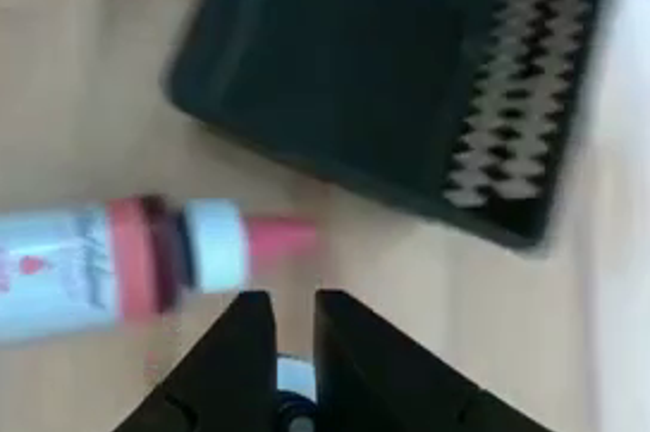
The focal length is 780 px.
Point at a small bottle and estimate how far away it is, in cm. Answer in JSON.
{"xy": [13, 278], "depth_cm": 20.1}
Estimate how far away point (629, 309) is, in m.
0.275
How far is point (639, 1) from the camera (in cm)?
29.9
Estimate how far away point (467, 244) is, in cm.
26.6
